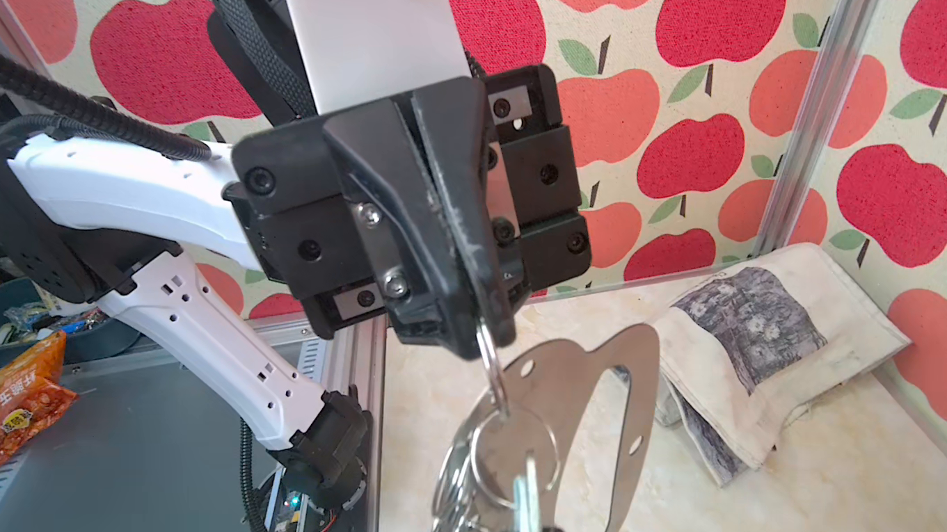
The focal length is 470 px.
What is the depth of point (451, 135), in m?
0.109
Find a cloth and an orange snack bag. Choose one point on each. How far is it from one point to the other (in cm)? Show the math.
Cloth: at (778, 329), depth ≈ 64.5 cm
Orange snack bag: at (22, 399), depth ≈ 62.1 cm
Offset across the image ≈ 102.2 cm
Depth offset = 64.5 - 62.1 = 2.4 cm
Straight-line distance = √(offset across the image² + depth offset²) = √(102.2² + 2.4²) = 102.2 cm
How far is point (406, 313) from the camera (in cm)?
12.5
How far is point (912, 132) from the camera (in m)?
0.601
